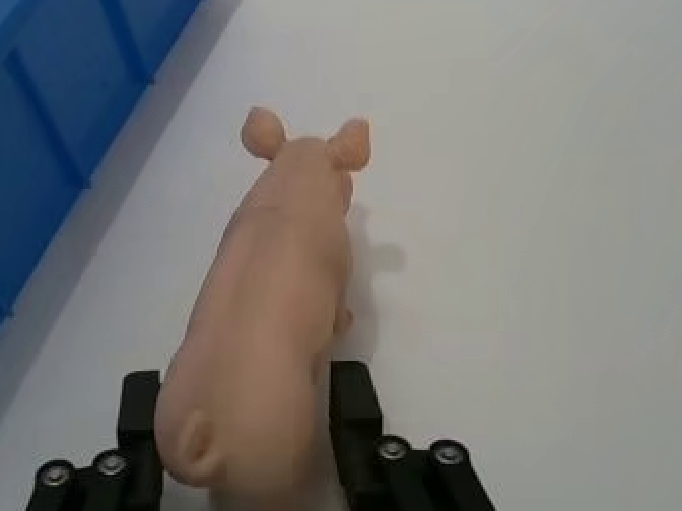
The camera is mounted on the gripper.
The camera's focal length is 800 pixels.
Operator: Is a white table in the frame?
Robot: yes
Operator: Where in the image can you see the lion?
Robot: I don't see the lion anywhere in the frame.
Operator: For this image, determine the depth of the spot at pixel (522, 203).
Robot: 8.8 inches
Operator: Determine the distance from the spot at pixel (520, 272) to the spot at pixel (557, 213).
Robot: 0.8 inches
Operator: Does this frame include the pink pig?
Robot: yes
